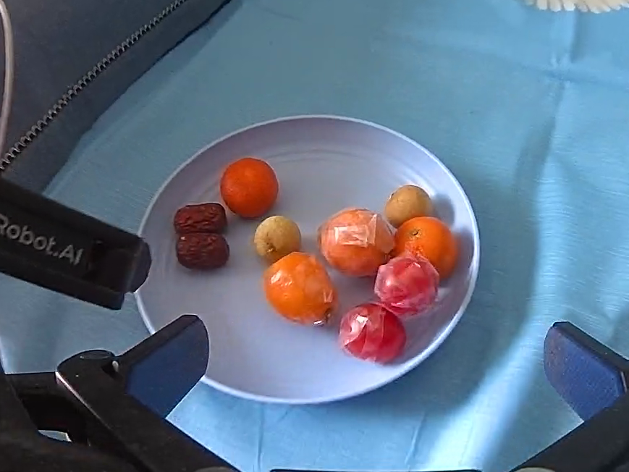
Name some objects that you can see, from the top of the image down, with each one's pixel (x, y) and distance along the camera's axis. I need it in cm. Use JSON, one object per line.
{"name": "white round plate", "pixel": [323, 166], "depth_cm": 35.0}
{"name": "orange fruit", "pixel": [249, 186], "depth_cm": 32.0}
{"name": "brown dried date", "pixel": [207, 218], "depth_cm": 31.2}
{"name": "orange fruit", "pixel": [428, 238], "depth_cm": 28.8}
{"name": "orange fruit", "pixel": [355, 242], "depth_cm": 28.1}
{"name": "brown dried date", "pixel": [195, 250], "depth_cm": 29.8}
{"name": "red wrapped candy", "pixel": [407, 285], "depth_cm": 25.8}
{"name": "orange fruit", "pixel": [297, 286], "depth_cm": 27.0}
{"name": "red wrapped candy", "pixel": [371, 331], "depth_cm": 26.0}

